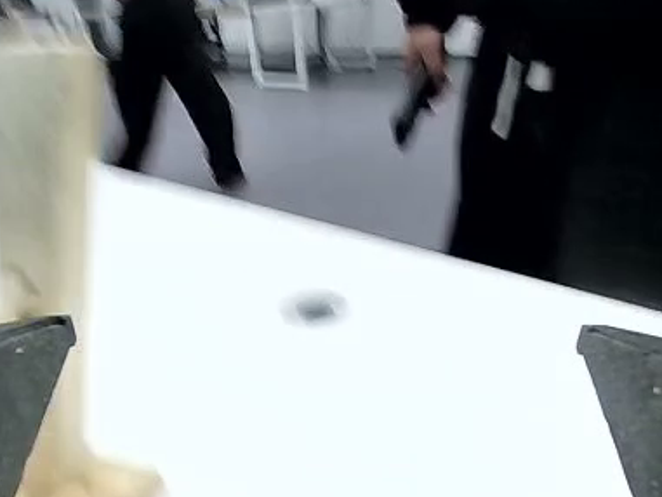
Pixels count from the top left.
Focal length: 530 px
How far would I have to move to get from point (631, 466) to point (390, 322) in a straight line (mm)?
Around 337 mm.
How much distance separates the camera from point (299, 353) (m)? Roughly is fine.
Around 0.38 m.
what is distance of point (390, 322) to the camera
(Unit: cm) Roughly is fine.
Around 42 cm.
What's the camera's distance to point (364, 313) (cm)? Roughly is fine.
Around 43 cm.
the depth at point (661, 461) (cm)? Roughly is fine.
Around 7 cm.
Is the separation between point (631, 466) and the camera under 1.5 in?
No.
